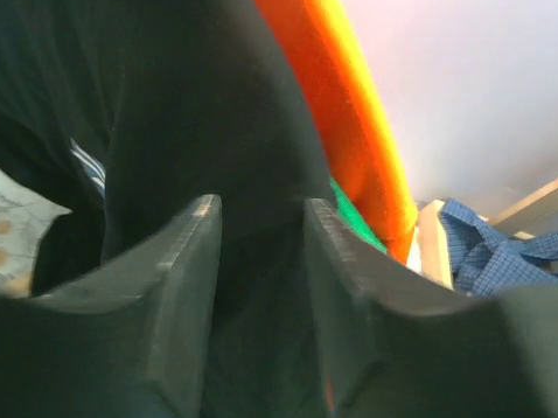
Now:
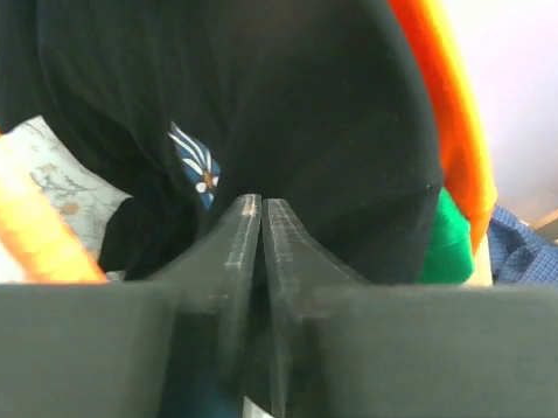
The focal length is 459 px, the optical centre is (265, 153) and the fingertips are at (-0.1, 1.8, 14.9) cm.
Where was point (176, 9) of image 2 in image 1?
[47, 11]
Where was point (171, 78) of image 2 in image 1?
[58, 90]
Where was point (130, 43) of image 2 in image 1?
[17, 50]
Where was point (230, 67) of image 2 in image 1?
[103, 79]
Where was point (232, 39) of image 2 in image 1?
[100, 47]
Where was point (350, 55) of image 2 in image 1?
[219, 68]
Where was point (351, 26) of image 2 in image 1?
[216, 34]
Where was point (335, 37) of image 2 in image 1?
[200, 48]
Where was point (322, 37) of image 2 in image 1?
[186, 47]
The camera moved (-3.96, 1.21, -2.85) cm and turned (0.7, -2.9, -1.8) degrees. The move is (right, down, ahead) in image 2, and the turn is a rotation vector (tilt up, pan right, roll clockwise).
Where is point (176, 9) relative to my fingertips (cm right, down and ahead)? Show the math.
In image 1: (47, 11)
Lens distortion: small
Corrected for the turn = (47, 11) rotated by (-0.7, 2.9, 1.8) degrees = (80, 14)
Shift in x = 80 - 176 = -96 px
Pixels from centre = 80 - 265 = -185 px
Depth = (focal length × move right - pixels from centre × move ahead) / shift = (459 × (-3.96) - (-185) × (-2.85)) / (-96) = (-1817.64 - 527.25) / (-96) = -2344.89 / (-96) = 24.4 cm
Right of the camera = (x - centre x) × depth / focal length = (176 - 265) × 24.4 / 459 = -4.7 cm
Down from the camera = (y - centre y) × depth / focal length = (9 - 153) × 24.4 / 459 = -7.7 cm
Offset = (right, down, depth) - fingertips = (-4.7, -7.7, 24.4) - (-0.1, 1.8, 14.9) = (-4.6, -9.5, 9.5) cm
Between the fingers? no
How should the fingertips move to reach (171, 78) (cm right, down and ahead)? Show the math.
In image 1: (58, 90)
Lens distortion: small
Corrected for the turn = (58, 90) rotated by (-0.7, 2.9, 1.8) degrees = (88, 91)
Shift in x = 88 - 171 = -83 px
Pixels from centre = 88 - 265 = -177 px
Depth = (focal length × move right - pixels from centre × move ahead) / shift = (459 × (-3.96) - (-177) × (-2.85)) / (-83) = (-1817.64 - 504.45) / (-83) = -2322.09 / (-83) = 28.0 cm
Right of the camera = (x - centre x) × depth / focal length = (171 - 265) × 28.0 / 459 = -5.7 cm
Down from the camera = (y - centre y) × depth / focal length = (78 - 153) × 28.0 / 459 = -4.6 cm
Offset = (right, down, depth) - fingertips = (-5.7, -4.6, 28.0) - (-0.1, 1.8, 14.9) = (-5.6, -6.4, 13.1) cm
Between the fingers? no
